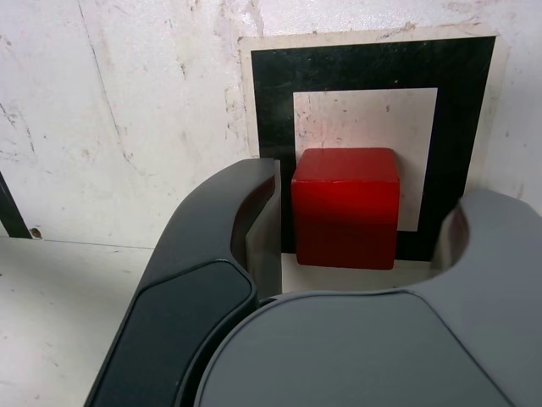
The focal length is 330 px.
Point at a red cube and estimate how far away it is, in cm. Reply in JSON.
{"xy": [345, 188], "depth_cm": 12.1}
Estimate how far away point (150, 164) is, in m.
0.18
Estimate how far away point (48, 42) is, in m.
0.16
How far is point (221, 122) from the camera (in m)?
0.16
